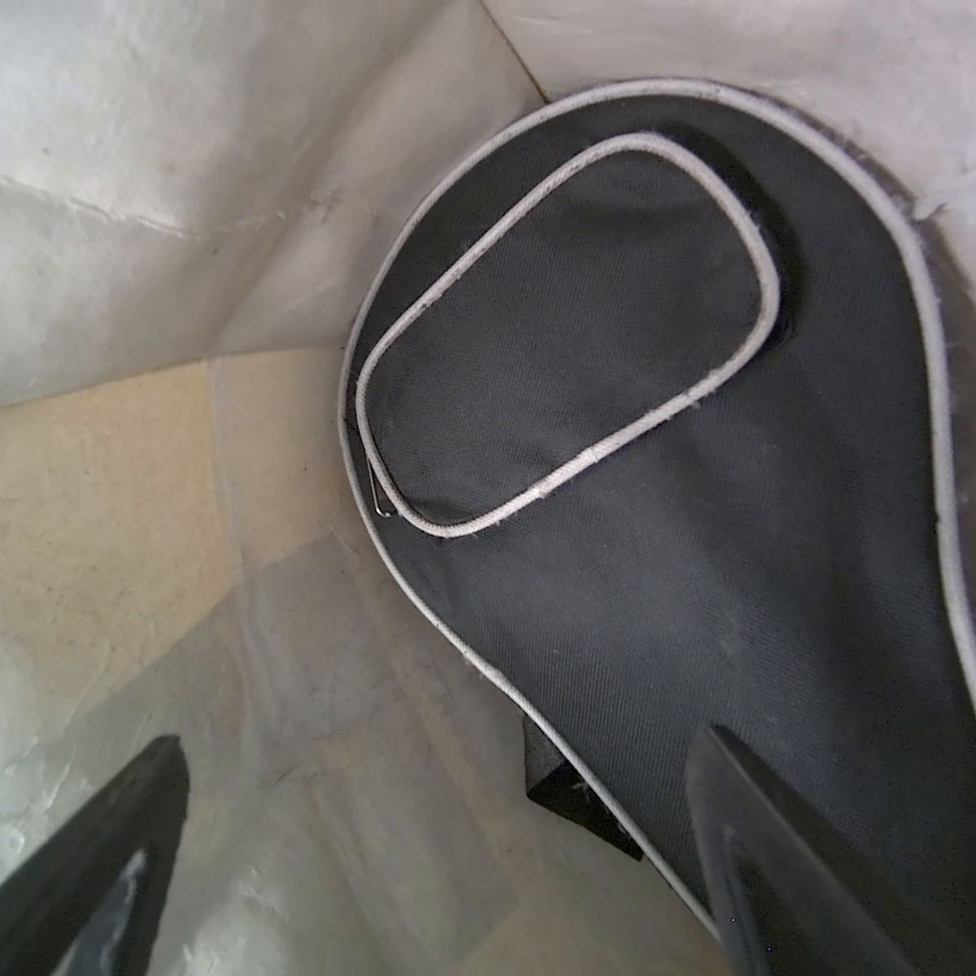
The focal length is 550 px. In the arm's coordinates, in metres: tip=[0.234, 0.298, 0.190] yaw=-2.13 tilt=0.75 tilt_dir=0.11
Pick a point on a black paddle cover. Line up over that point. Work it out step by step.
Black paddle cover: pixel (650, 473)
Spot straight below the gripper: (580, 652)
Gap right in the picture: about 0.026 m
Gap up in the picture: about 0.058 m
Picture right, in the arm's axes = (cos(yaw), sin(yaw)) = (cos(-2.13), sin(-2.13)) = (-0.531, -0.848)
Picture up, in the arm's axes = (-sin(yaw), cos(yaw)) = (0.848, -0.531)
Move = gap right * picture right + gap up * picture up = 0.026 * (-0.531, -0.848) + 0.058 * (0.848, -0.531) = (0.035, -0.053) m
Target = tip + move = (0.234, 0.298) + (0.035, -0.053) = (0.269, 0.245) m
Length of the move = sqrt(0.035^2 + (-0.053)^2) = 0.064 m
Lined up before moving (within 0.02 m)? 0.064 >= 0.02, so no
